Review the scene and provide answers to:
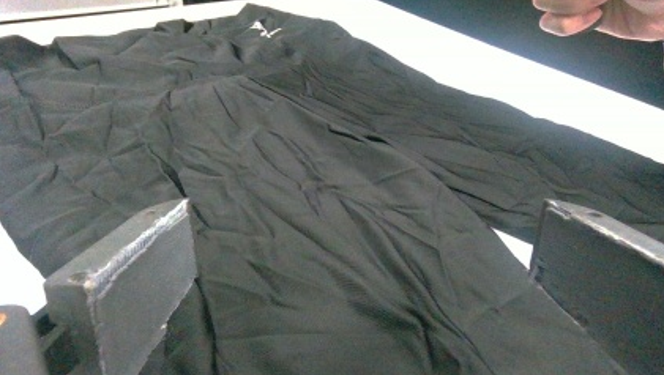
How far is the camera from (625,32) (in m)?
0.27

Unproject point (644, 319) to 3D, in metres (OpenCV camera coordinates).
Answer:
(0.056, 0.024, 0.061)

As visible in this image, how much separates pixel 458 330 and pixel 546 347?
4.7cm

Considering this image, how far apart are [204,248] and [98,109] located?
0.14 m

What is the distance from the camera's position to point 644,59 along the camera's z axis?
1.461 ft

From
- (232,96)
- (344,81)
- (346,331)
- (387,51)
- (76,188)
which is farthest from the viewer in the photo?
(387,51)

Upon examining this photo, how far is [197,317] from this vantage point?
5.72 inches

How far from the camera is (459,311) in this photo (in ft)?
0.53

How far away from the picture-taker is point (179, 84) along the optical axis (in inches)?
10.76

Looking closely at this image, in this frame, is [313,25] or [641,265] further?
[313,25]

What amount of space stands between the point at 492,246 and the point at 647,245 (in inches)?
5.59

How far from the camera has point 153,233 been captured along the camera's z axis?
0.221 feet

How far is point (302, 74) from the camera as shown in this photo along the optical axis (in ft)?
1.07

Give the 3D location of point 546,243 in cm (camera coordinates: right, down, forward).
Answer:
(5.0, 1.3, 8.0)

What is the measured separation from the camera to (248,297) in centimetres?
15.6

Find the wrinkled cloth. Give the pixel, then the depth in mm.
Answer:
[314,188], 215 mm

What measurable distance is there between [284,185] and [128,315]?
15.5 centimetres

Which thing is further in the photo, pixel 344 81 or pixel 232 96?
pixel 344 81
